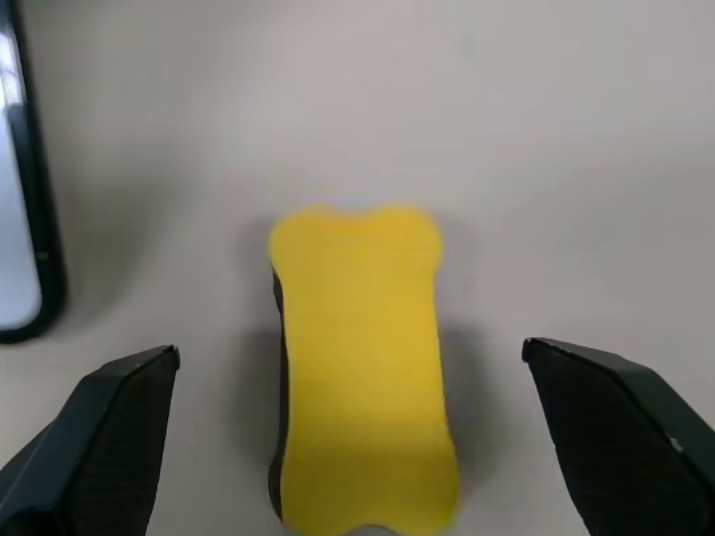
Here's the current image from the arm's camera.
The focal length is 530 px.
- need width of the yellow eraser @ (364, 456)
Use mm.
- The yellow eraser @ (364, 456): about 31 mm.
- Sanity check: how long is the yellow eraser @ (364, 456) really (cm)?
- Probably 6.0 cm.
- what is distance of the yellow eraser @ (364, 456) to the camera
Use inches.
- The camera is 3.9 in from the yellow eraser @ (364, 456).
